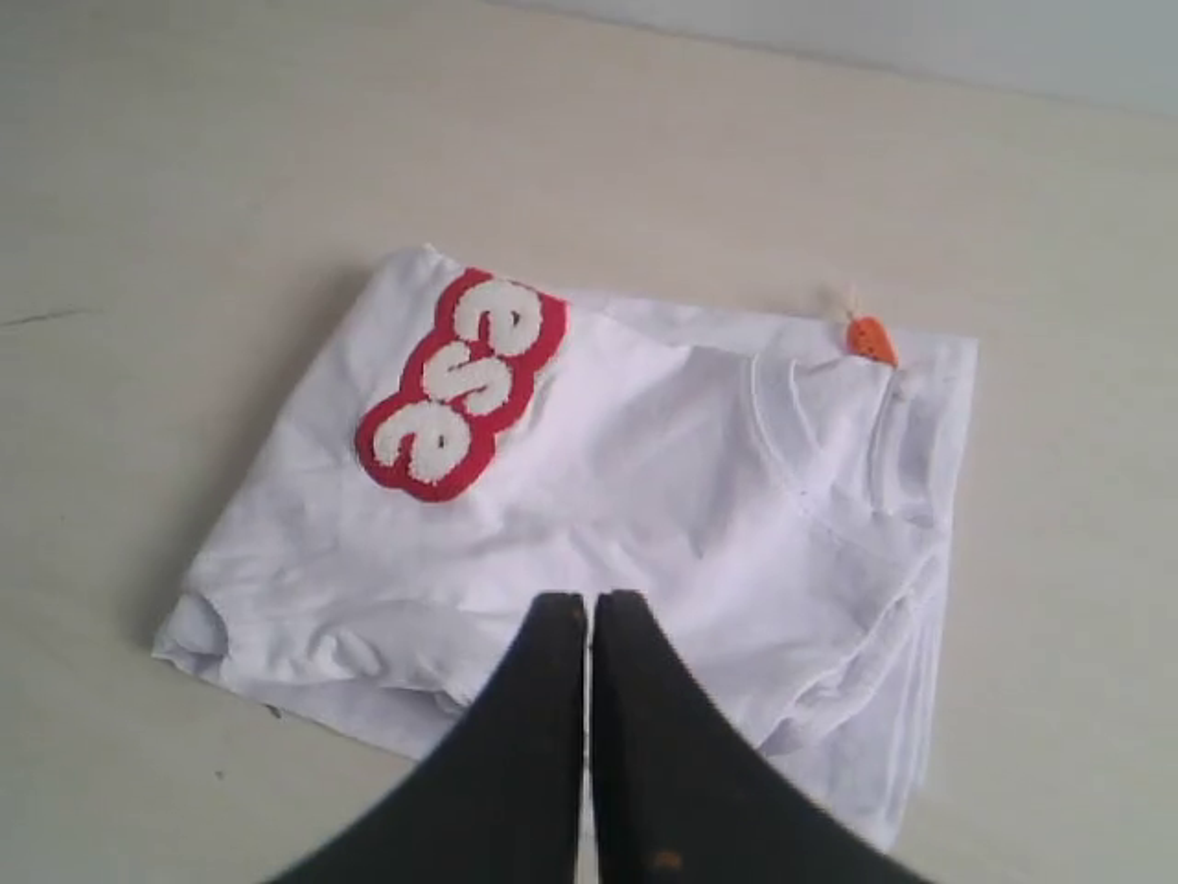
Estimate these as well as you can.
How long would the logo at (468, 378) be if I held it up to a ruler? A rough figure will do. 11 centimeters
